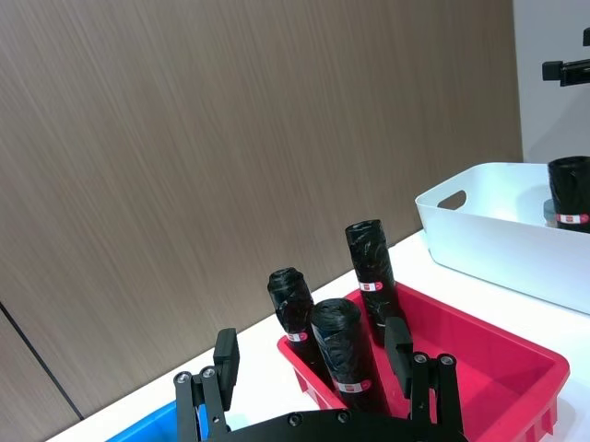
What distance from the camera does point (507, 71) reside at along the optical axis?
0.767 meters

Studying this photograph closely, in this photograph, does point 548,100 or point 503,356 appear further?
point 548,100

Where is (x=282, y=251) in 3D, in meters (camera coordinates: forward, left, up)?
(0.612, 0.024, -0.061)

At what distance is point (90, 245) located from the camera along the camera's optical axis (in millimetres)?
481

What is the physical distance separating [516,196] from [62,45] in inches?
28.04

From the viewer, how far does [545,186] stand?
0.578 m

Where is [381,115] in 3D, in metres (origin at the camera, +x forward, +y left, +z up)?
(0.646, -0.151, 0.179)

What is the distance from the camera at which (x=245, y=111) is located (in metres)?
0.542

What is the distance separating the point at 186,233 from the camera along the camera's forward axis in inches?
21.09

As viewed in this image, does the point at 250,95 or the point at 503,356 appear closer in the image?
the point at 503,356

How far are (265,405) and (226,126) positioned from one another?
383 mm

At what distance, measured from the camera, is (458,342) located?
15.96 inches

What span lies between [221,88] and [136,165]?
0.161m

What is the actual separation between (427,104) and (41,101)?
2.019 feet

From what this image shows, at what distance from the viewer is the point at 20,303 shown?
455mm

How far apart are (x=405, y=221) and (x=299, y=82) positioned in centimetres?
34.2

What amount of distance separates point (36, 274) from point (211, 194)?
9.67 inches

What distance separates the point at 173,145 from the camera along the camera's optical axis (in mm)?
506

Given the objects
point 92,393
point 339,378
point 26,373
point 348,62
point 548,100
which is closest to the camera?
point 339,378

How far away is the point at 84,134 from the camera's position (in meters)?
0.457

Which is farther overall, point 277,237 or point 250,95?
point 277,237

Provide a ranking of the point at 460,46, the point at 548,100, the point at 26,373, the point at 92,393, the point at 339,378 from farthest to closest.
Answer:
the point at 548,100
the point at 460,46
the point at 92,393
the point at 26,373
the point at 339,378

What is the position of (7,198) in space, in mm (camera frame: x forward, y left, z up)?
(432, 347, 21)
